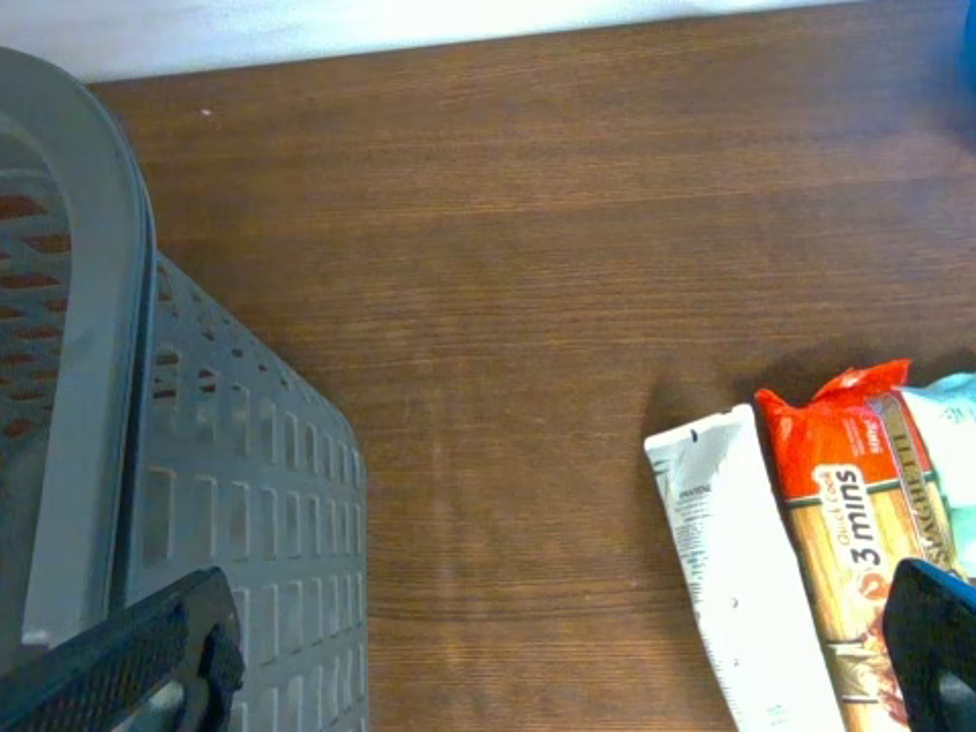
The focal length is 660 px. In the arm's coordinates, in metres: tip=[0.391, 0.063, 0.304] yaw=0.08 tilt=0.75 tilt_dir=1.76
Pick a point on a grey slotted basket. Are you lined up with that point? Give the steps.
Grey slotted basket: pixel (137, 456)
Where the gripper would land if lowered straight down: (618, 572)
Error right in the image: about -0.101 m
Error up in the image: about 0.027 m
Image right, in the arm's axes = (cos(yaw), sin(yaw)) = (cos(0.08), sin(0.08)) = (0.997, 0.080)
Image up, in the arm's axes = (-sin(yaw), cos(yaw)) = (-0.080, 0.997)
Move = error right * image right + error up * image up = -0.101 * (0.997, 0.080) + 0.027 * (-0.080, 0.997) = (-0.103, 0.019) m
New position = tip + move = (0.391, 0.063) + (-0.103, 0.019) = (0.288, 0.082) m
Length of the move = sqrt((-0.103)^2 + 0.019^2) = 0.105 m
Lined up (within 0.02 m)? 0.105 >= 0.02, so no
